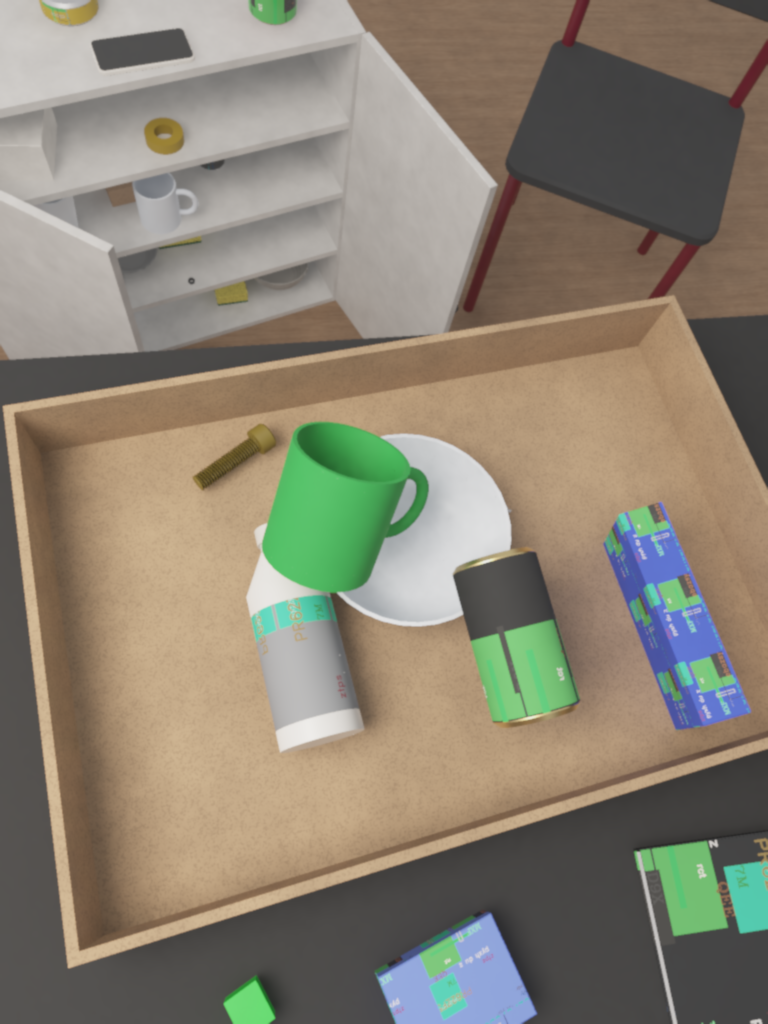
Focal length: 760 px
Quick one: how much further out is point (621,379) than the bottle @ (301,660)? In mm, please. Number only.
207
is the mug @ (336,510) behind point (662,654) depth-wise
nope
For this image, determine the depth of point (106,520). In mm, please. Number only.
650
